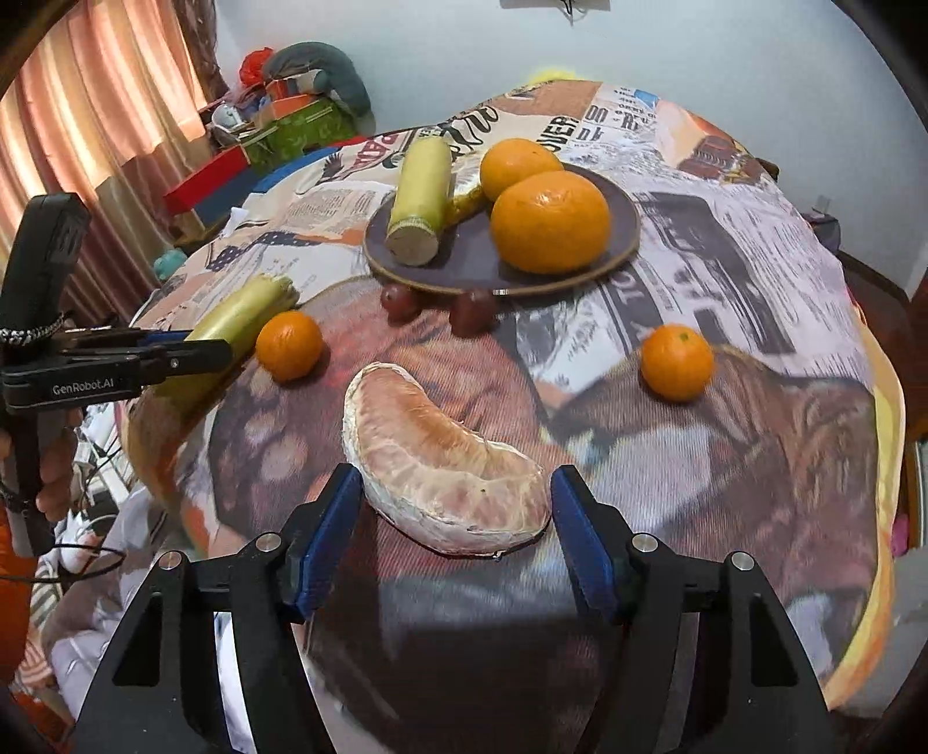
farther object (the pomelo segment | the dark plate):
the dark plate
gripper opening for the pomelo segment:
43 millimeters
